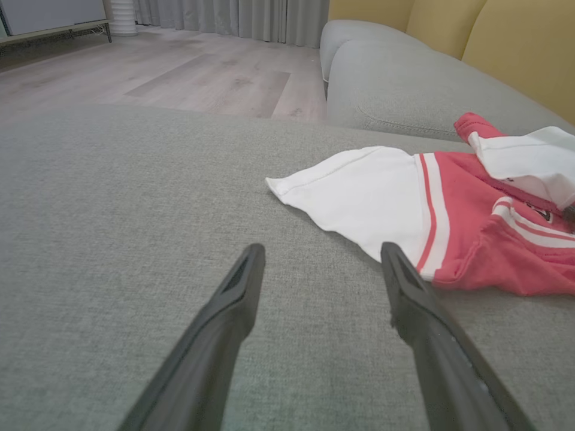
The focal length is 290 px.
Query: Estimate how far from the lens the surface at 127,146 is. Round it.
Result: 28 cm.
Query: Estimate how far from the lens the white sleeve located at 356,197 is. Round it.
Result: 21 cm.
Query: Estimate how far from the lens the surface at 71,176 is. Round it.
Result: 23 cm.
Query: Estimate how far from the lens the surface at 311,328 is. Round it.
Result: 14 cm.
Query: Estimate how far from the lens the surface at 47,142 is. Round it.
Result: 28 cm.
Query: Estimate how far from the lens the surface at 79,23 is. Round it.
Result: 215 cm.
